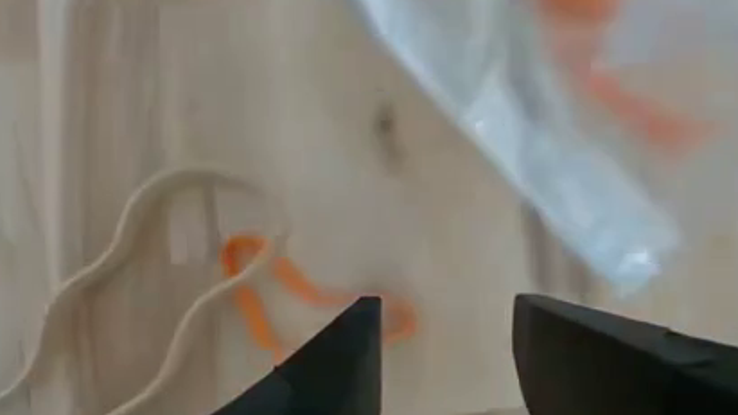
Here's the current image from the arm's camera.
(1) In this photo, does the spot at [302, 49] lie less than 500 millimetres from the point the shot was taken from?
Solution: Yes
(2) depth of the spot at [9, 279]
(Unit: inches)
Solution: 8.3 inches
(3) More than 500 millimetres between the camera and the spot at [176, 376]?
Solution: No
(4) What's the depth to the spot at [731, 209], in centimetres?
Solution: 22.8 centimetres
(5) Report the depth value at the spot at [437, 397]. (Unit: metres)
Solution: 0.213 metres
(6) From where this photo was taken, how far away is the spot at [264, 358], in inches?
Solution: 8.3 inches
